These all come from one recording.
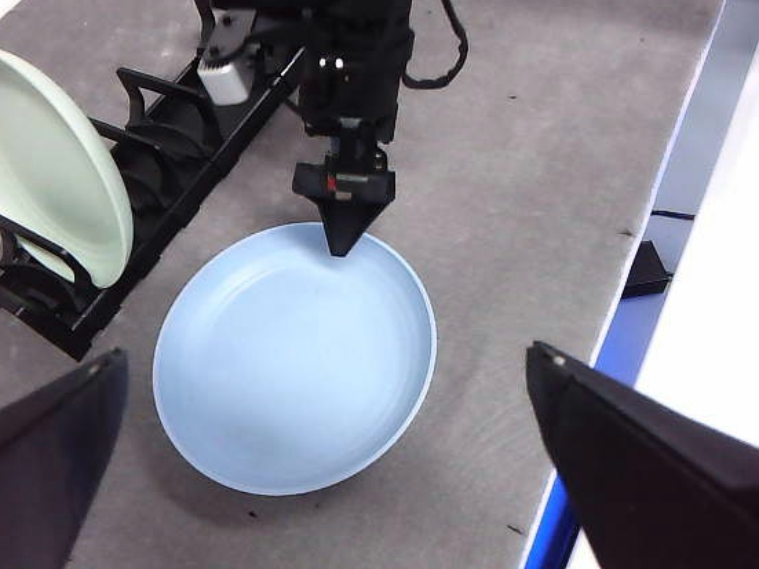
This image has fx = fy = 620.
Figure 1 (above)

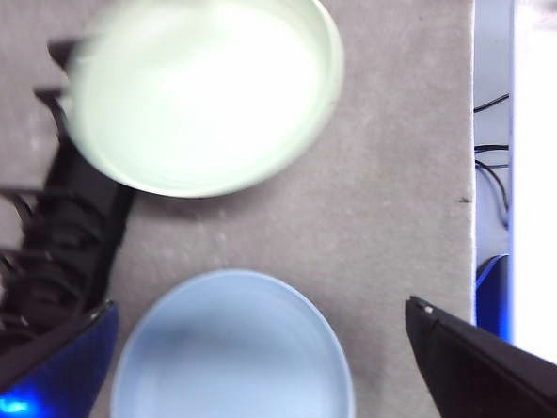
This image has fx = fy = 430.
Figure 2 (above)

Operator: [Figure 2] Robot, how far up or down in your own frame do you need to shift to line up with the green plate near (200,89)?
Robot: Up 53 mm.
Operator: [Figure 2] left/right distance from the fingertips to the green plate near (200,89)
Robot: Left 55 mm.
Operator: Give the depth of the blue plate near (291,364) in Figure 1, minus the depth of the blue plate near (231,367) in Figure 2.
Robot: 83 mm.
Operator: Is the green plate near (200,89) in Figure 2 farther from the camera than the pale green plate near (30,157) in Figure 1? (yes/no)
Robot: No.
